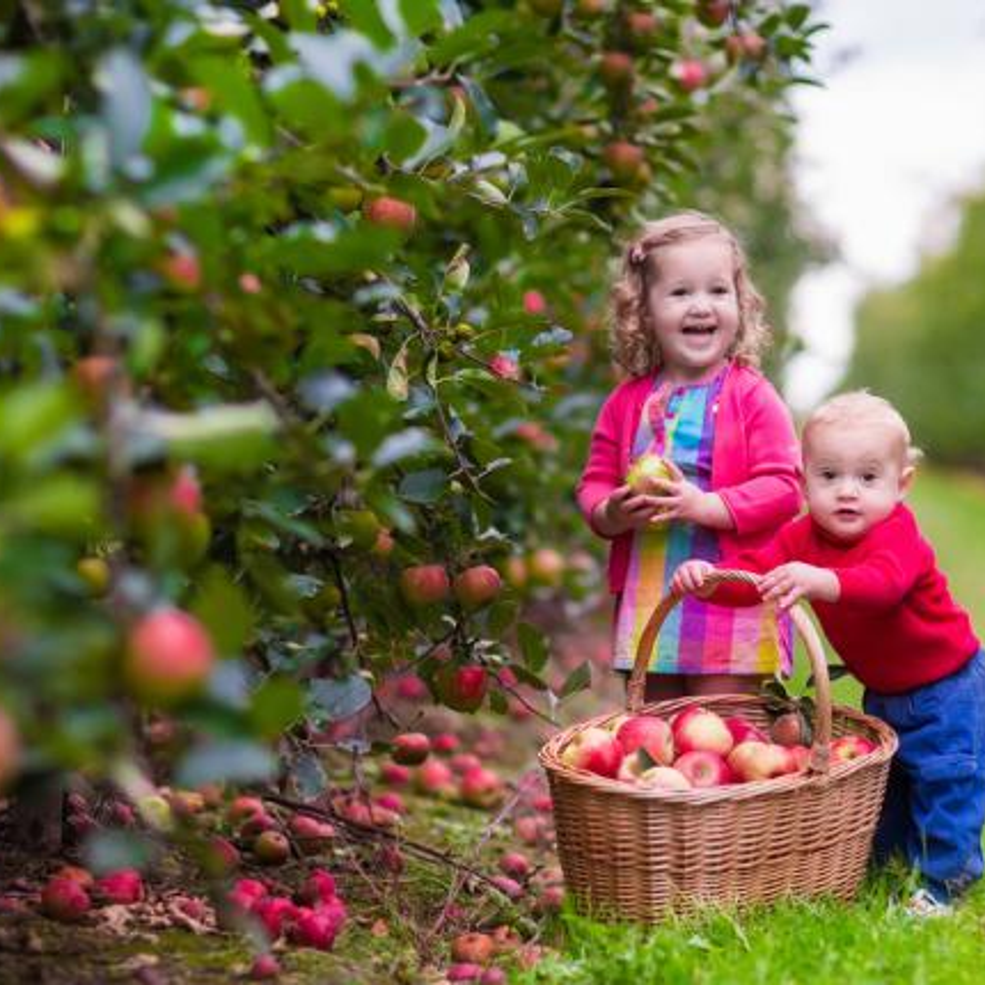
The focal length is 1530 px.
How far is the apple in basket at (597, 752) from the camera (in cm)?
305.9
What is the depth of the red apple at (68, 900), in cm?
268.9
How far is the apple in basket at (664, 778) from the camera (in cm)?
294.0
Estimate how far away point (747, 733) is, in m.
3.197
